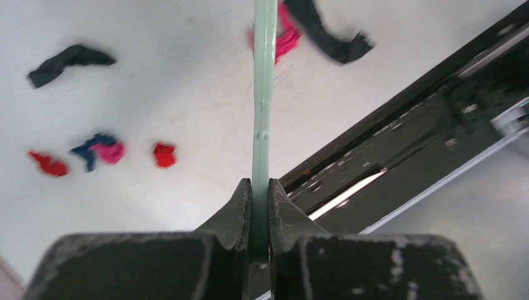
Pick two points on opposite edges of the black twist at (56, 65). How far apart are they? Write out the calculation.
Physical span ≈ 12.2 cm
Endpoints: (27, 75), (102, 51)
Apparent span = √((102 - 27)² + (75 - 51)²) = 79 px
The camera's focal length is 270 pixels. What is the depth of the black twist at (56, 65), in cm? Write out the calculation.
Distance = focal length · physical span / apparent span = 270 · 12.2 / 79 = 41.7 cm
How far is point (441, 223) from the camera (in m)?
0.418
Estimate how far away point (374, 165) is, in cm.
40.9
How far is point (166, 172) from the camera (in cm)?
42.3
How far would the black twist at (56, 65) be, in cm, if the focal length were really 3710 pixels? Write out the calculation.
Distance = focal length · physical span / apparent span = 3710 · 12.2 / 79 = 572.9 cm
